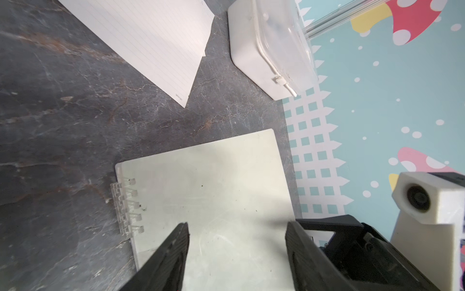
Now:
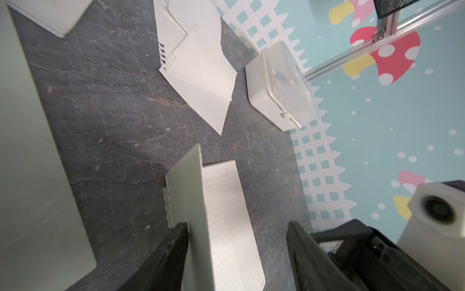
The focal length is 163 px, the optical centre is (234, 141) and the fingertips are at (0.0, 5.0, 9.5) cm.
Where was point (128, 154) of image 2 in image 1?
out of view
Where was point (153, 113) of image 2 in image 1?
[25, 67]
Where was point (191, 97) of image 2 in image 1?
[125, 42]
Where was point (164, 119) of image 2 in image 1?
[57, 80]
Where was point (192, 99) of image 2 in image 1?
[129, 47]
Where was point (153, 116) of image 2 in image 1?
[25, 73]
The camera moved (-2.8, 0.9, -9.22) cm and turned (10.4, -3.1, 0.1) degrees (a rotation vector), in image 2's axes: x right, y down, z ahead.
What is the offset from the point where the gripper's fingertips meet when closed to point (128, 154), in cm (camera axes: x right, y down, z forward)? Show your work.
In image 1: out of view, so can't triangulate
Depth ≈ 17.7 cm
Right of the camera = (x - centre x) · depth / focal length = (128 - 234) · 17.7 / 163 = -11.5 cm
Down from the camera = (y - centre y) · depth / focal length = (154 - 141) · 17.7 / 163 = 1.4 cm
Offset = (right, down, depth) - fingertips = (-11.5, 1.4, 17.7) - (0.0, 5.0, 9.5) = (-11.5, -3.6, 8.2) cm
Would the fingertips close on that exact spot? no
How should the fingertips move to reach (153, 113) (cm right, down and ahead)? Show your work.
In image 1: (25, 67)
Lens distortion: small
Corrected for the turn = (25, 67) rotated by (-10.4, 3.1, -0.1) degrees = (58, 104)
Shift in x = 58 - 153 = -95 px
Pixels from centre = 58 - 234 = -176 px
Depth = (focal length · move right - pixels from centre · move ahead) / shift = (163 · (-2.8) - (-176) · (-9.22)) / (-95) = (-456.4 - 1622.72) / (-95) = -2079.12 / (-95) = 21.9 cm
Right of the camera ≈ -10.9 cm
Down from the camera ≈ -3.5 cm
Offset = (right, down, depth) - fingertips = (-10.9, -3.5, 21.9) - (0.0, 5.0, 9.5) = (-10.9, -8.5, 12.4) cm
Would the fingertips close on that exact spot? no
